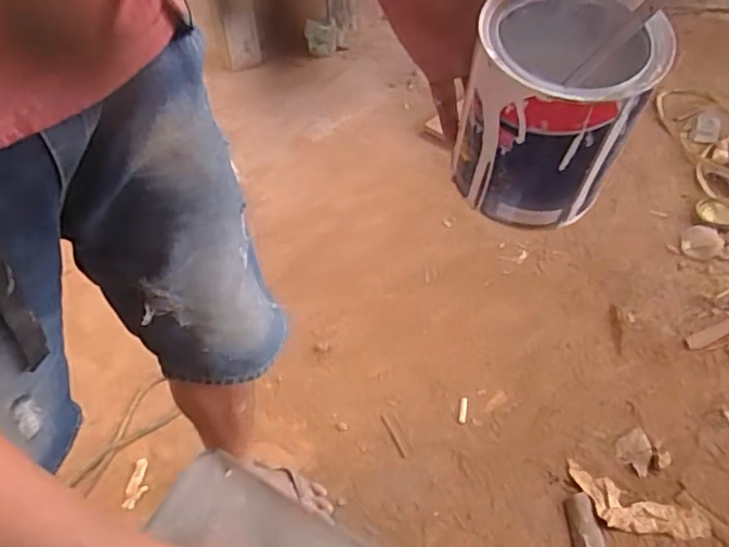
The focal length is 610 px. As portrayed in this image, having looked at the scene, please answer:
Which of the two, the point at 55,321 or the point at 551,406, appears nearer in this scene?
the point at 55,321

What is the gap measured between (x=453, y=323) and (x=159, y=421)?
0.614m

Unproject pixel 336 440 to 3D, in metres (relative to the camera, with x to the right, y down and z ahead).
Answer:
(-0.051, 0.300, 1.100)

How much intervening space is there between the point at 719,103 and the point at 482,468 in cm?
156.6

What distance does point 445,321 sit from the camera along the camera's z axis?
1.299 metres

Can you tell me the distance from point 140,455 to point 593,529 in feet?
2.520

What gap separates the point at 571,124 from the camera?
13.81 inches

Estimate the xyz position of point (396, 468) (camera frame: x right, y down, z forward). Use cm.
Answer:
(5.6, 33.9, 106.5)

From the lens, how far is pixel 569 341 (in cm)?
124.9

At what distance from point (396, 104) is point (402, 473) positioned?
1256 mm

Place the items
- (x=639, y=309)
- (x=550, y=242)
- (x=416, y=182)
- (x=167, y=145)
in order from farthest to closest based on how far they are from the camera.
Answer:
(x=416, y=182)
(x=550, y=242)
(x=639, y=309)
(x=167, y=145)

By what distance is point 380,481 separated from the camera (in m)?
1.049

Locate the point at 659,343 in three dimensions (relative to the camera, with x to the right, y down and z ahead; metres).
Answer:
(0.583, 0.140, 1.227)

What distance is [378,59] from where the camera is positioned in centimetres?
215.8

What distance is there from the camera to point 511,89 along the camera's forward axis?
0.353 m

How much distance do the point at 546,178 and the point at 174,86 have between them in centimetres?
33.8

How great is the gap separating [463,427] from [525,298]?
360mm

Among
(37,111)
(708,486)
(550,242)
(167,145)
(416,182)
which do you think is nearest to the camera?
(37,111)

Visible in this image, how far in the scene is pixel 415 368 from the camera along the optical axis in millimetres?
1215

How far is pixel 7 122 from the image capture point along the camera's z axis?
18.27 inches

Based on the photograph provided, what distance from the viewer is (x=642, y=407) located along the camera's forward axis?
113.8 centimetres

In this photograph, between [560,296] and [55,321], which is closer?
[55,321]

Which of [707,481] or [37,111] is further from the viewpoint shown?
[707,481]
